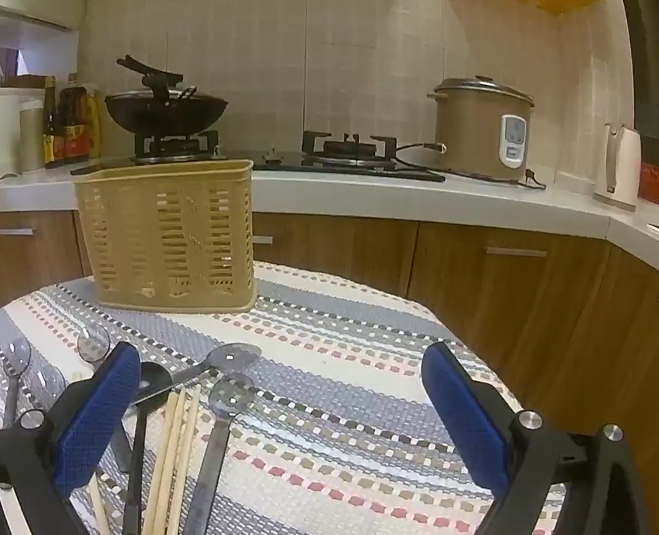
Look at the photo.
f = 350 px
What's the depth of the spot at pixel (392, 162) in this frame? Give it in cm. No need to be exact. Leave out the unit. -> 76
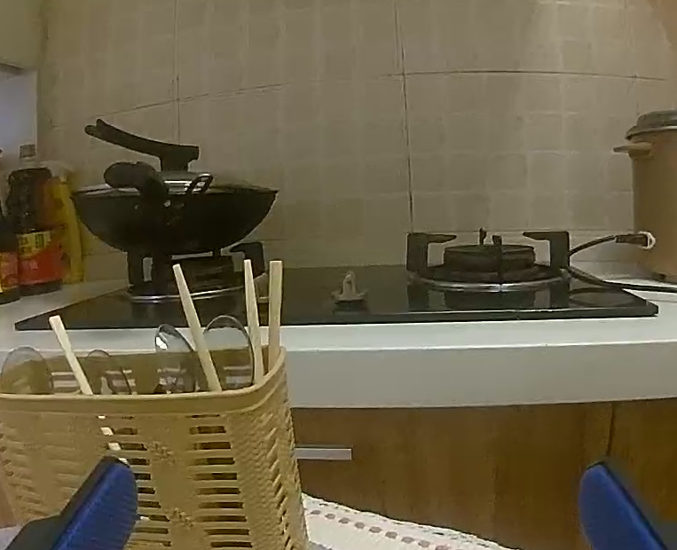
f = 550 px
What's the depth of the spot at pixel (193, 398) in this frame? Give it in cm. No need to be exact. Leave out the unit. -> 24
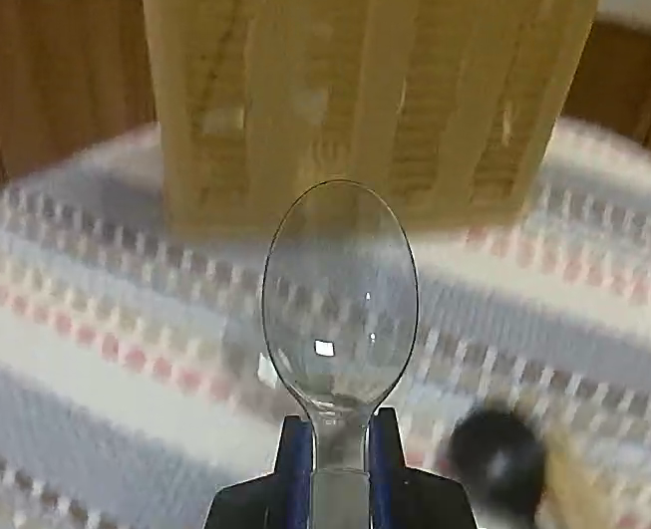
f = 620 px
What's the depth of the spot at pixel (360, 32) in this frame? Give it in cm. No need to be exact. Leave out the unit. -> 22
